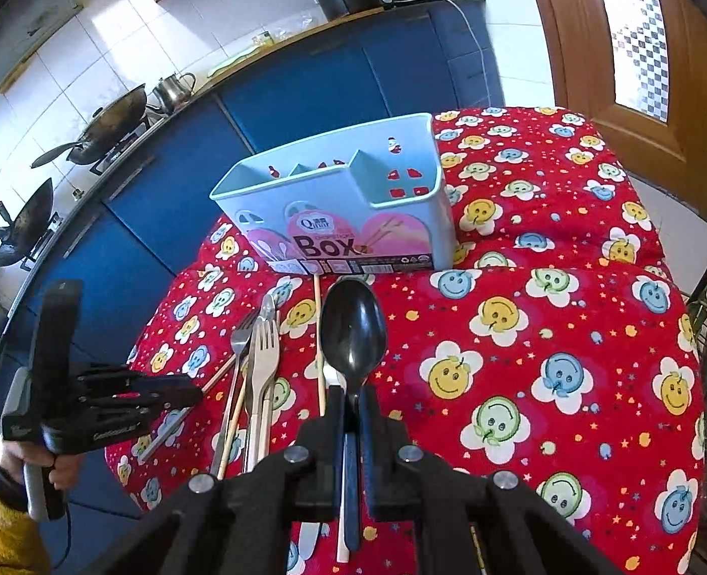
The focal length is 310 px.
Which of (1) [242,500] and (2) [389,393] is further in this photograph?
(2) [389,393]

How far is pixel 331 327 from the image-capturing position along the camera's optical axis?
14.2cm

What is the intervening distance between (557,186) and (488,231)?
0.307 ft

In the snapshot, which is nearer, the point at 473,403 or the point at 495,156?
the point at 473,403

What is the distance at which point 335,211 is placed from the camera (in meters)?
0.215

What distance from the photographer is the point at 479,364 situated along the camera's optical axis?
0.577 ft

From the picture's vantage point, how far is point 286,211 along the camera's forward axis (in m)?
0.229

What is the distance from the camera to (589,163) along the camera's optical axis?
0.809ft

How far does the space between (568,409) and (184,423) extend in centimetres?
30.8

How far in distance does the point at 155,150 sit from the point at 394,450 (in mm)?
802

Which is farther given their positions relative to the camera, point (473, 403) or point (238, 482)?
point (473, 403)

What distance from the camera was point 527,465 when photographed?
0.126 m

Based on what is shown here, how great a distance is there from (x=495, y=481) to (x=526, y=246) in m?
0.226

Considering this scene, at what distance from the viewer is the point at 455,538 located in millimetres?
44

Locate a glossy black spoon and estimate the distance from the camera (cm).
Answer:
(354, 335), 13.6 cm

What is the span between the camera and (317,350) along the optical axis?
230 mm

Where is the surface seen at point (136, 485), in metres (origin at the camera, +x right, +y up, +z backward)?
(-0.225, -0.197, -0.208)

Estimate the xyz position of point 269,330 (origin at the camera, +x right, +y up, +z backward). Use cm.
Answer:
(-7.0, -3.6, -25.2)
